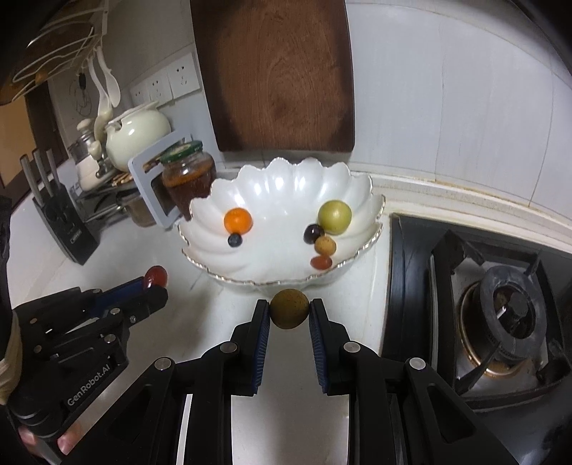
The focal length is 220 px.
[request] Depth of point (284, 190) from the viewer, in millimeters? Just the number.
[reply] 394
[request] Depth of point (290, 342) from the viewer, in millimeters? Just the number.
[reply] 218
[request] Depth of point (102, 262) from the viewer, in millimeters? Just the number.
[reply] 373
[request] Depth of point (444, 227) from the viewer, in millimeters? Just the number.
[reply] 299
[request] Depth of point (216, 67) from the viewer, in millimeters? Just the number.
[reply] 278
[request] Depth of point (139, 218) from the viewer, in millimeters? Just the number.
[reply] 415
